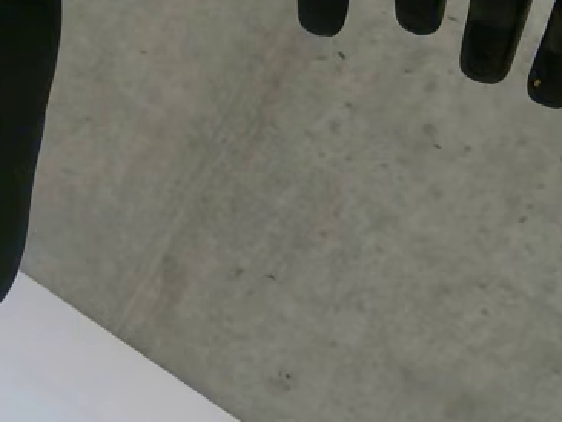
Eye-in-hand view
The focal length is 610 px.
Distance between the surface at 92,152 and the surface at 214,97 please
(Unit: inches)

6.6 in

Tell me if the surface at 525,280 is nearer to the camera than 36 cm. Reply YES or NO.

NO

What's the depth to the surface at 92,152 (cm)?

75.6 cm

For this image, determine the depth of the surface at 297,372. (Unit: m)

0.698 m

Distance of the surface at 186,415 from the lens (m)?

0.657 m

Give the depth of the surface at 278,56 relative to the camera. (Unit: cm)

70.3 cm

